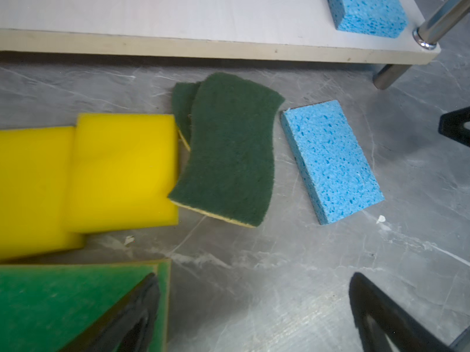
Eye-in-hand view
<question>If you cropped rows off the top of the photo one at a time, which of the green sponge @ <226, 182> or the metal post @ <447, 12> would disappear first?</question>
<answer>the metal post</answer>
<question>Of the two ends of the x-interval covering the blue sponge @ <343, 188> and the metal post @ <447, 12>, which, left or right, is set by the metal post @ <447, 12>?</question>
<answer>right</answer>
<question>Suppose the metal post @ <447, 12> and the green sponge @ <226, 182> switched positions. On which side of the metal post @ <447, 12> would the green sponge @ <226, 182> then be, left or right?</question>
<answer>right</answer>
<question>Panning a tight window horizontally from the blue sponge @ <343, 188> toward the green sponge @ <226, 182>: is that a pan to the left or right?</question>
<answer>left</answer>
